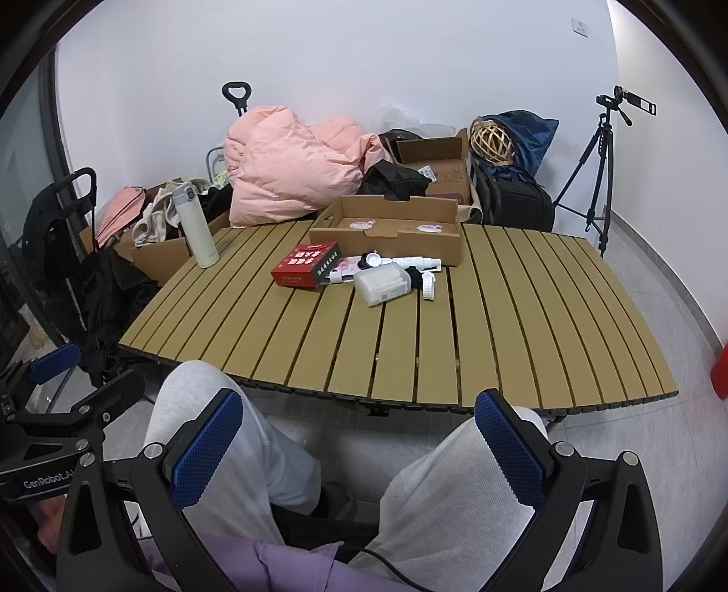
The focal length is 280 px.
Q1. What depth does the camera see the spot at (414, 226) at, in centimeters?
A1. It's roughly 65.7 cm from the lens.

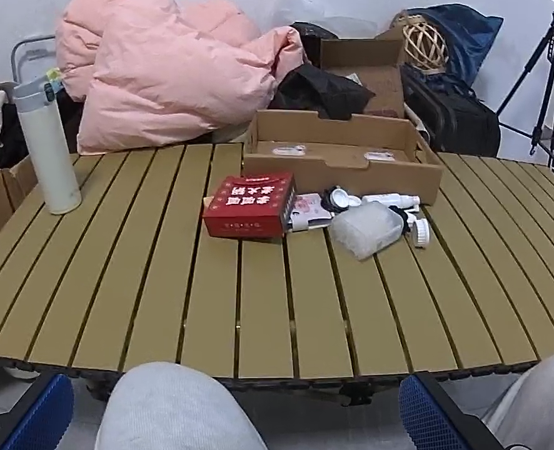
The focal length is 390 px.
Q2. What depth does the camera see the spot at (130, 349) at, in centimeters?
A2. It's roughly 35.4 cm from the lens.

